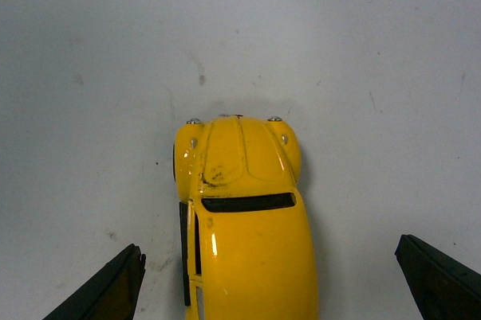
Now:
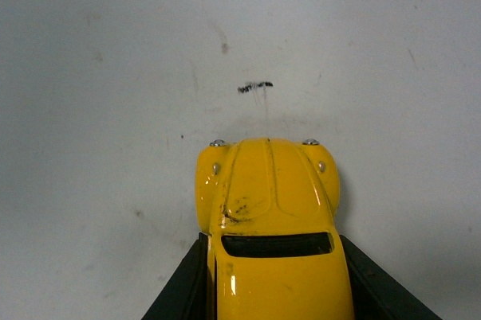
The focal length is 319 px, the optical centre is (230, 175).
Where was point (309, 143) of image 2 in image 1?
moved
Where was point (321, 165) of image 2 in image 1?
moved
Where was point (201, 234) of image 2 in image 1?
on the gripper
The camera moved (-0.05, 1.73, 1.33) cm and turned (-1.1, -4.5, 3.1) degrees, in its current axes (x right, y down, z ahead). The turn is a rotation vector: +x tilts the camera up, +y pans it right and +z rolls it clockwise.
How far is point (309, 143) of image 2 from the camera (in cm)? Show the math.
In image 1: it moved, so can't triangulate
Depth: about 11.0 cm
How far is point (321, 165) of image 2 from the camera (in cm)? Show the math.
In image 1: it moved, so can't triangulate
Depth: about 10.4 cm
